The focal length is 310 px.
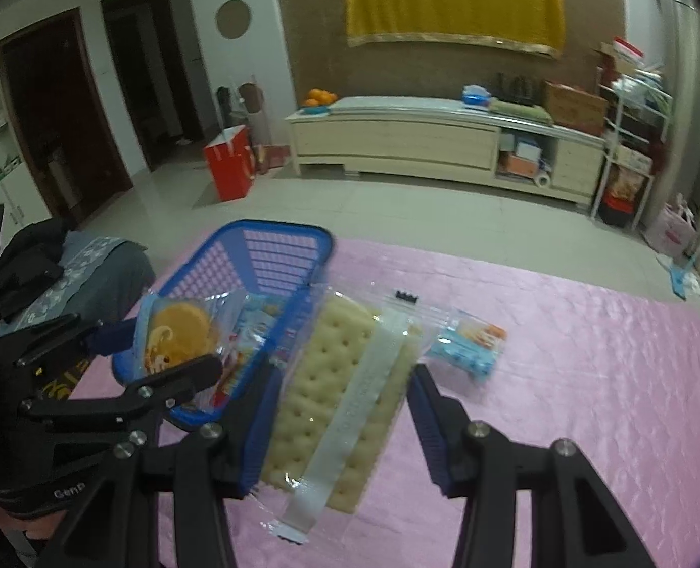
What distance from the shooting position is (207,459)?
0.063m

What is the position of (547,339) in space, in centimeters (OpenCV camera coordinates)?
(25.3, 6.9, 33.5)

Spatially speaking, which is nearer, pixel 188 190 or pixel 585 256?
pixel 585 256

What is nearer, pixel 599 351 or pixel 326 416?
pixel 326 416

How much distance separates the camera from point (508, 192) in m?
1.364

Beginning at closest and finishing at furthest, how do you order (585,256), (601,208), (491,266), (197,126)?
(491,266) → (585,256) → (601,208) → (197,126)

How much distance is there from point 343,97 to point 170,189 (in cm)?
135.4

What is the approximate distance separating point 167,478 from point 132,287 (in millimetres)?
804

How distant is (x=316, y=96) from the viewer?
55.19 inches

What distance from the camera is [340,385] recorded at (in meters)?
0.118

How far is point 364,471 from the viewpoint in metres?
0.106

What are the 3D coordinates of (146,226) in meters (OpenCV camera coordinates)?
(-1.219, -0.354, 1.547)

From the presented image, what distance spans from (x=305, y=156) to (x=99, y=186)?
224.2 cm

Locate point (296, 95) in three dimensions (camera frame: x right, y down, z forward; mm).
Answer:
(-324, -1180, 1659)

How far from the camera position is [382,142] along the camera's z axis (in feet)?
4.555

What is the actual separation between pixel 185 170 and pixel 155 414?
2.567m

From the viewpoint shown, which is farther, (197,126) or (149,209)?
(197,126)

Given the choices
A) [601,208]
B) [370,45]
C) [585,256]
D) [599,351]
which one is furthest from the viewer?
[370,45]

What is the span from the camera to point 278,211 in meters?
1.425

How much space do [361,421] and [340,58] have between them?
1856 mm

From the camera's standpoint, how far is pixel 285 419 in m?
0.112

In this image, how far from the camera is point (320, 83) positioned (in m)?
1.561

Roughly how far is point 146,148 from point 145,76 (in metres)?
1.224
